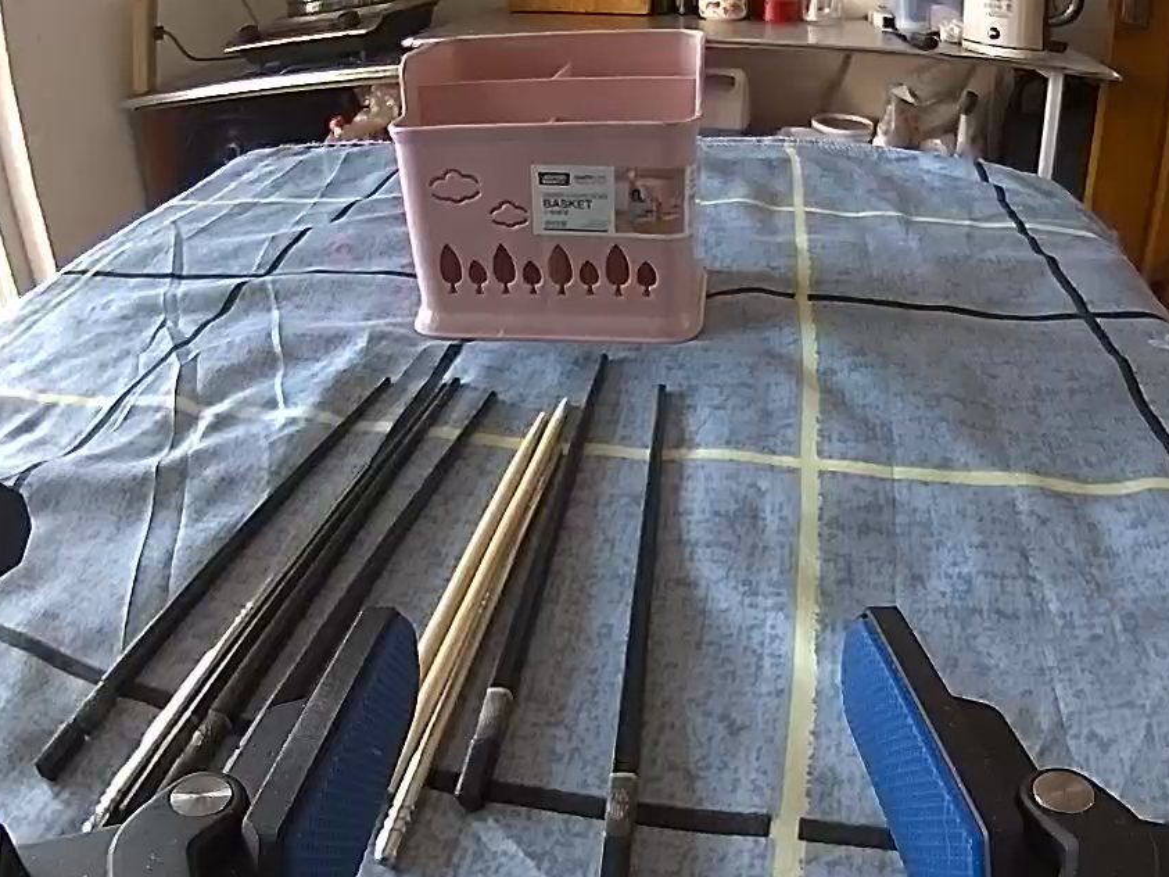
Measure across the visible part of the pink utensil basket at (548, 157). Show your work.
True size ≈ 14.1 cm
Edge pixels: (401, 187), (695, 185)
Size in pixels = √((695 − 401)² + (187 − 185)²) = 294 px
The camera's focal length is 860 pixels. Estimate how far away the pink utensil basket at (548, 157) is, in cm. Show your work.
Distance = focal length × true size / size in pixels = 860 × 14.1 / 294 = 41.2 cm
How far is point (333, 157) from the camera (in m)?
0.732
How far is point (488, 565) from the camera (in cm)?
28.0
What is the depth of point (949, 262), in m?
0.489
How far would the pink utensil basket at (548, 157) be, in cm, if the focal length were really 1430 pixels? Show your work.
Distance = focal length × true size / size in pixels = 1430 × 14.1 / 294 = 68.6 cm
